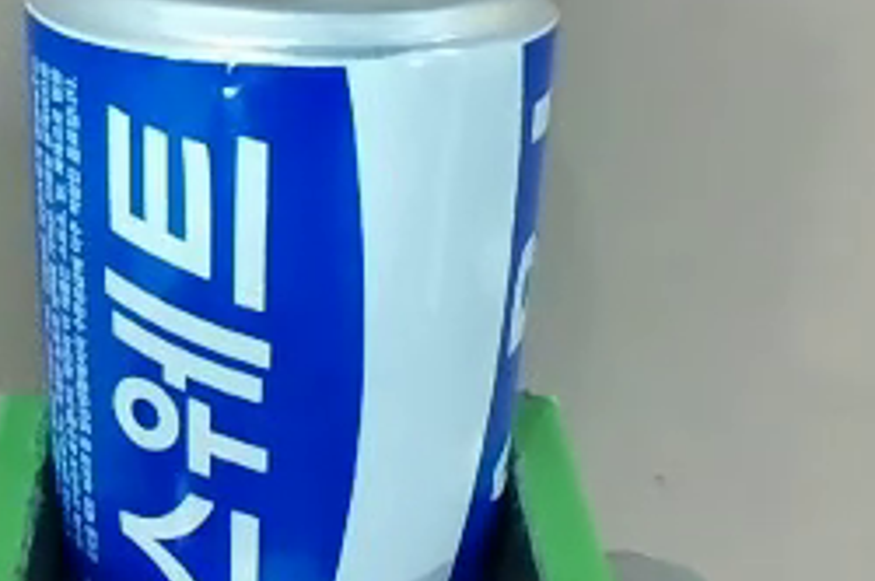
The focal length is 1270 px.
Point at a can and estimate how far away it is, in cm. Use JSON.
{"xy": [278, 358], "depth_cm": 10.5}
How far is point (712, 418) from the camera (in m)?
0.182
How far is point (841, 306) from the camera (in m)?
0.178
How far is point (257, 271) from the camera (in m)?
0.103
